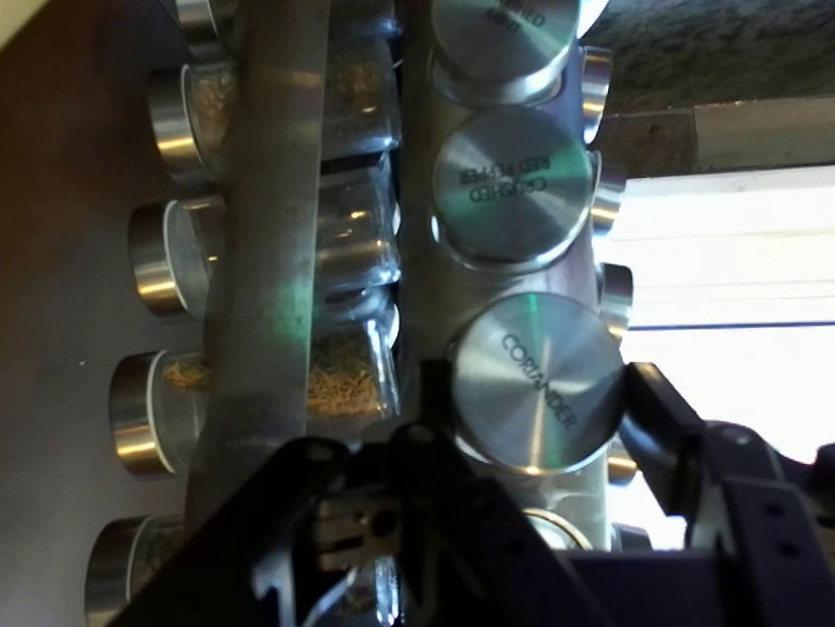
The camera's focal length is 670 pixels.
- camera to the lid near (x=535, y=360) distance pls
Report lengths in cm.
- The lid near (x=535, y=360) sits about 16 cm away.
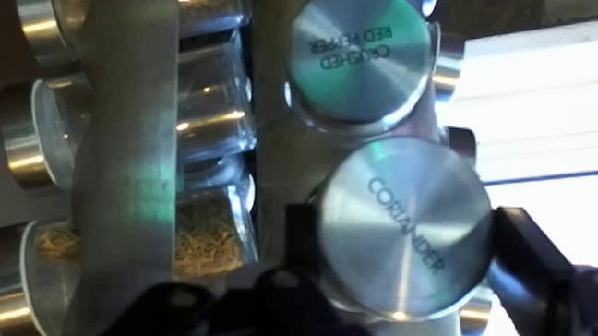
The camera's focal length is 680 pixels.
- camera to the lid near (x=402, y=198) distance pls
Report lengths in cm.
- The lid near (x=402, y=198) sits about 15 cm away.
